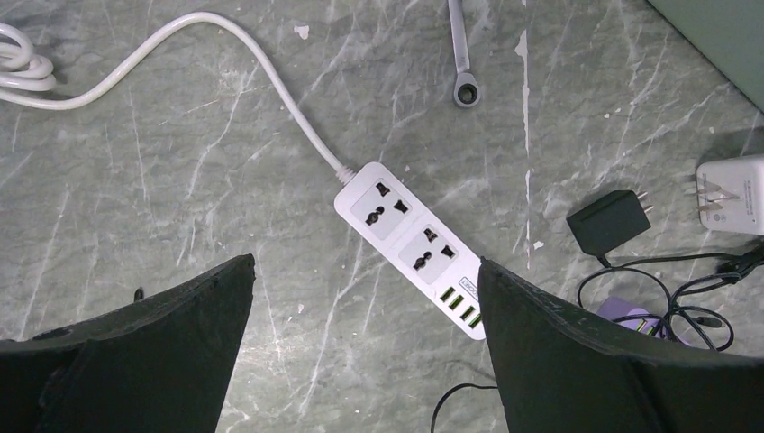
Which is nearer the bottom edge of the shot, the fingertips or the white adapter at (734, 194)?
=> The fingertips
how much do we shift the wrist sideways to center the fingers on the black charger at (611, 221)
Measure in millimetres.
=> 185 to the right
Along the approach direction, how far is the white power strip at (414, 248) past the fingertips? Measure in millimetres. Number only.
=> 87
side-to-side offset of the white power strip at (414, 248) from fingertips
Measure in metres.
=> 0.031 to the right
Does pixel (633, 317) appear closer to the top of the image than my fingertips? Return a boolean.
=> False
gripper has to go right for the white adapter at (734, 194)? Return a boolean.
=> True
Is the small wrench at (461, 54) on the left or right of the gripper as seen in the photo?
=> right
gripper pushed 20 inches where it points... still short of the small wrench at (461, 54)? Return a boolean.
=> False
